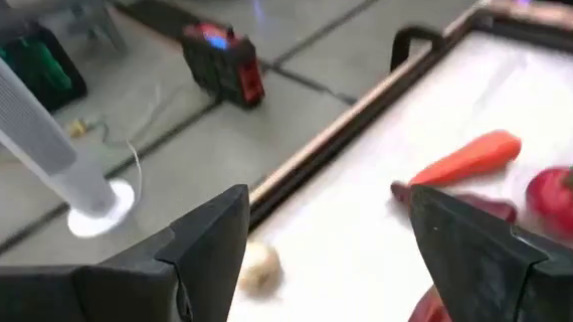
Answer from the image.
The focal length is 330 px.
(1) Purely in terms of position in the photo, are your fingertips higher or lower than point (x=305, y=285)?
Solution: Higher
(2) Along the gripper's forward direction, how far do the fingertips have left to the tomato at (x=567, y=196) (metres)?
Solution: 0.170 m
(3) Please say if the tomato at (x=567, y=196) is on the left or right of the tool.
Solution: Right
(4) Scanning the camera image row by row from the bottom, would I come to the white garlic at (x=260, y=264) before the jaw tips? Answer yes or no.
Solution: Yes
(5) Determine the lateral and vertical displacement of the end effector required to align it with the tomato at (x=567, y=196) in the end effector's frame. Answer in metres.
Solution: 0.239 m to the right, 0.093 m down
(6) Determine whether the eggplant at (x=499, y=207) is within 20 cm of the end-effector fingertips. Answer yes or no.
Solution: No
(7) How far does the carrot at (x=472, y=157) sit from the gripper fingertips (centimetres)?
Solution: 33.2 cm
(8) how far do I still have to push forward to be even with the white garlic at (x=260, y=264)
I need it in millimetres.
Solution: 149 mm
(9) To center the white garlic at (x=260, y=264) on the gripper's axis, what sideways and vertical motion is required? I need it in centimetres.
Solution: 4.6 cm to the left, 15.3 cm down
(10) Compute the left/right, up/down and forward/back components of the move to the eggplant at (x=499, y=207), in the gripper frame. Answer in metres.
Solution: 0.187 m to the right, 0.113 m down, 0.183 m forward
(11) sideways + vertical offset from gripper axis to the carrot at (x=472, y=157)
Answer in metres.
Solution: 0.193 m to the right, 0.089 m down
